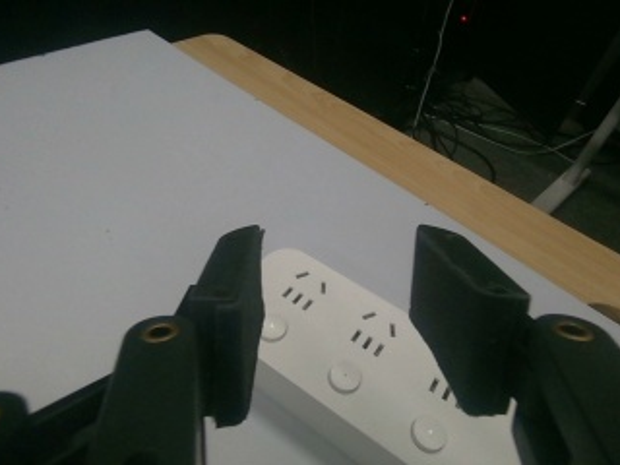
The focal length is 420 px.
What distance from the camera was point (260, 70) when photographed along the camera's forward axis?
480 millimetres

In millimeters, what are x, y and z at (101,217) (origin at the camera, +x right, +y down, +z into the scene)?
(-142, -10, 280)

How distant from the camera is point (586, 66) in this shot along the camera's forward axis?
4.511 ft

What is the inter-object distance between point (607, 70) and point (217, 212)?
1.69 metres

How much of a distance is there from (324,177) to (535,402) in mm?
282

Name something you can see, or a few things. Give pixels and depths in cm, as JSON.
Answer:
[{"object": "strip", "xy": [347, 353], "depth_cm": 20.0}]

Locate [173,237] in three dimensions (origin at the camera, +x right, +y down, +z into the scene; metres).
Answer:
(-0.091, 0.003, 0.277)

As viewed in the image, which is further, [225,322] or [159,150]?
[159,150]

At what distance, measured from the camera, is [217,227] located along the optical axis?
288 mm

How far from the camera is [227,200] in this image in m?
0.31

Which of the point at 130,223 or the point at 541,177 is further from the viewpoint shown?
the point at 541,177

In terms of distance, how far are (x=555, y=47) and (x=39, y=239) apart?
5.445 feet

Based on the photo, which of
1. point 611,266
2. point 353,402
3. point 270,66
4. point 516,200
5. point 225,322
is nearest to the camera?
point 225,322

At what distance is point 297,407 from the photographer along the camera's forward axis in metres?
0.20

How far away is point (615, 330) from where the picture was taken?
269 mm

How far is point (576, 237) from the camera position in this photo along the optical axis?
0.35 metres

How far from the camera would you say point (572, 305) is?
0.918ft

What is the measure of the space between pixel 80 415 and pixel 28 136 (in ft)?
1.13
